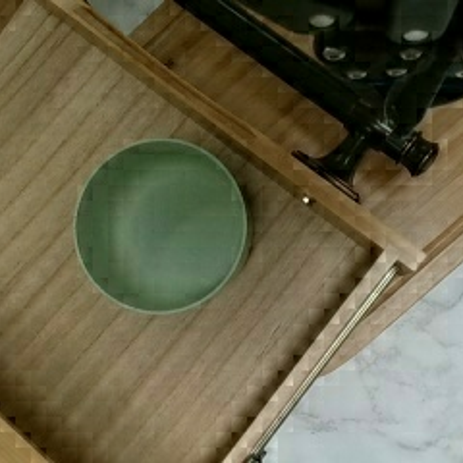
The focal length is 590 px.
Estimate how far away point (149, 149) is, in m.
0.390
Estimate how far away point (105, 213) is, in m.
0.408
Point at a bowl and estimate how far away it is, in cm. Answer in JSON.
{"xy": [159, 226], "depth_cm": 41.9}
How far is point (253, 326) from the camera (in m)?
0.416
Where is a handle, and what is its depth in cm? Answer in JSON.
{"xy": [315, 81], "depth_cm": 36.7}
